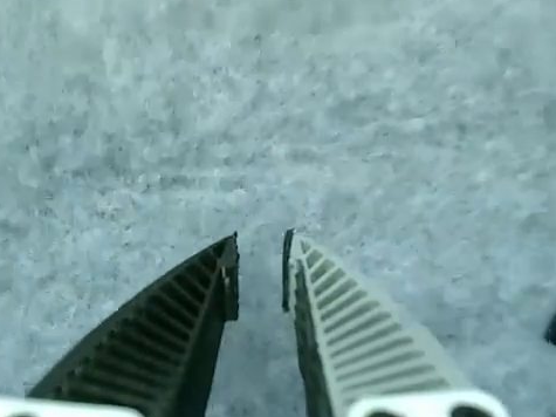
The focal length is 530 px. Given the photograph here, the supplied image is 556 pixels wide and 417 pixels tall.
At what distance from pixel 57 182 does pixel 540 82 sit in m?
0.120

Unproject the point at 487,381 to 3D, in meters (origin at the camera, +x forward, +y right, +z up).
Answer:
(0.139, 0.054, -0.044)

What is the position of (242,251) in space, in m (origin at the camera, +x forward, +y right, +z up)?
(0.136, -0.009, -0.011)

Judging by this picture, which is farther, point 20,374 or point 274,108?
point 20,374

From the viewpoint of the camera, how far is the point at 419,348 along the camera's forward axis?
0.300 ft

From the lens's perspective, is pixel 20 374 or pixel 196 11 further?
pixel 20 374

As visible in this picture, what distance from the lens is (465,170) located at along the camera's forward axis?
0.127 metres

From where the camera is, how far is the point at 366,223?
13.2 cm

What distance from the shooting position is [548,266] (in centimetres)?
13.1

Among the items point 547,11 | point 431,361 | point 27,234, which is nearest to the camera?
point 431,361

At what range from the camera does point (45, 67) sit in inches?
5.06

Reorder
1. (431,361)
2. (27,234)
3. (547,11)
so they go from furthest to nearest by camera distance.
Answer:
(27,234) → (547,11) → (431,361)

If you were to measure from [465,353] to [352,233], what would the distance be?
1.66 inches

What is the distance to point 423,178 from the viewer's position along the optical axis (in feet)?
0.422

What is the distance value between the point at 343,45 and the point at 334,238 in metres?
0.047

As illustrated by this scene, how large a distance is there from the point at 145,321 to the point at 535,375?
100mm

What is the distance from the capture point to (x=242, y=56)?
125mm

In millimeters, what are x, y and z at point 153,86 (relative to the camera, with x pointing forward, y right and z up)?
(128, -30, 30)

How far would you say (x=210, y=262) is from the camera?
11.9 centimetres

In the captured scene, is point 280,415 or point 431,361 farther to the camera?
point 280,415

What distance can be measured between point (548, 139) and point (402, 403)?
0.079 metres

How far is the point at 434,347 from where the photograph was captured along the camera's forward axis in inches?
3.61

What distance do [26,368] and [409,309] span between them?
10.6 centimetres
